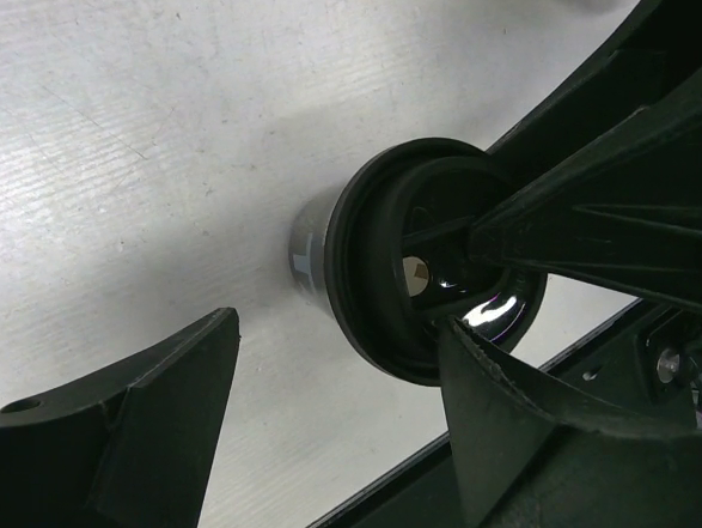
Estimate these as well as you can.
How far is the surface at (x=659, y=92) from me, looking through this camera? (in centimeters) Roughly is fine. 16 cm
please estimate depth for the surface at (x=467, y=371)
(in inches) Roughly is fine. 4 in
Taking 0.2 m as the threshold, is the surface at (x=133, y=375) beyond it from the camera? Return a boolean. false
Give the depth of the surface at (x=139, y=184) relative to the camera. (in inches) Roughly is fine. 8 in
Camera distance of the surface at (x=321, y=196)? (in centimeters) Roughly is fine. 24 cm
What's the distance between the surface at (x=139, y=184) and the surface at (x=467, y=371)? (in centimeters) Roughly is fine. 17 cm
